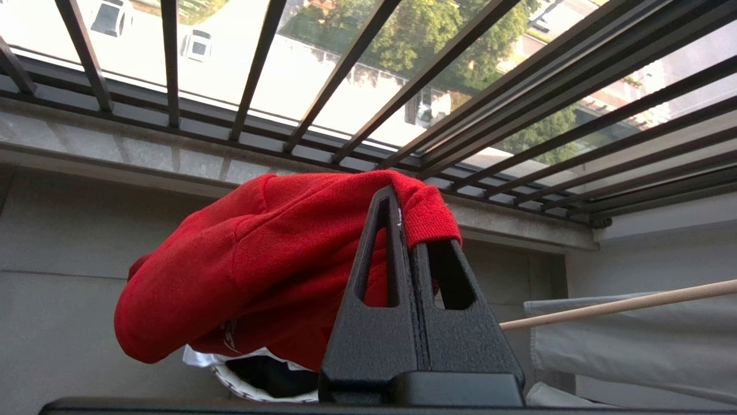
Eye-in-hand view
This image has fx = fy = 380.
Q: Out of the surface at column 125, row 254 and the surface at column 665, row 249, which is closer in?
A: surface at column 125, row 254
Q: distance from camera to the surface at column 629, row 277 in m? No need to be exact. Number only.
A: 1.4
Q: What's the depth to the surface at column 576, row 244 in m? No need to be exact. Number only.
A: 1.5
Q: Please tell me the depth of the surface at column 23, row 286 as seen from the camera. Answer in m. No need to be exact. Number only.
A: 0.9
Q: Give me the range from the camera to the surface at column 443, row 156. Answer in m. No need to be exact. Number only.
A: 1.1
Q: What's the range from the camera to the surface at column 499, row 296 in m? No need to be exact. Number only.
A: 1.6
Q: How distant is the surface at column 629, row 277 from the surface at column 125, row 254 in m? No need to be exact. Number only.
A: 1.7
